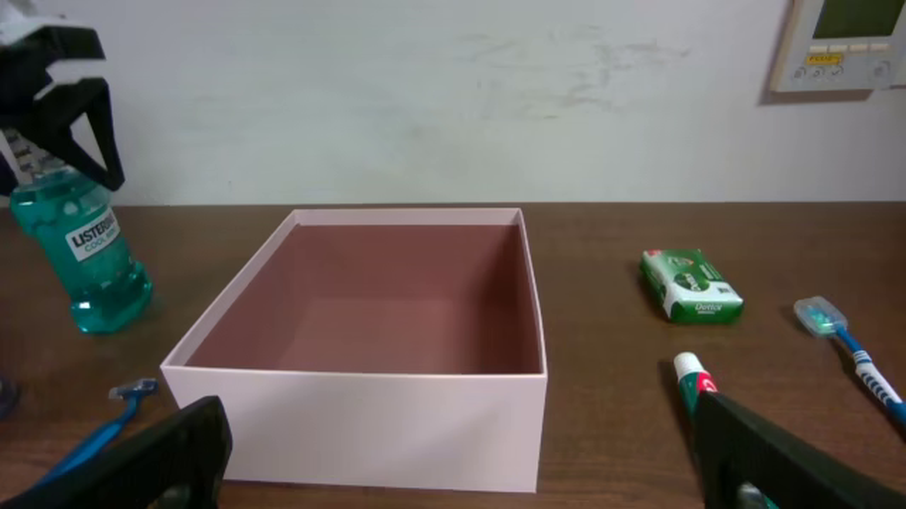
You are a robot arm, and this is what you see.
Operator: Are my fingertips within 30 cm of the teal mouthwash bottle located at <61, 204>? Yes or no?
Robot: No
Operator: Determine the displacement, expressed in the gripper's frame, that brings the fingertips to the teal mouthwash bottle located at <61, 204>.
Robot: 30.5 cm left, then 4.2 cm down, then 26.5 cm forward
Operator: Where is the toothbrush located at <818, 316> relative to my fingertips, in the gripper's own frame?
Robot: 29.9 cm right, then 12.9 cm down, then 24.6 cm forward
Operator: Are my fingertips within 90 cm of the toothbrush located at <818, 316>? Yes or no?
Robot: Yes
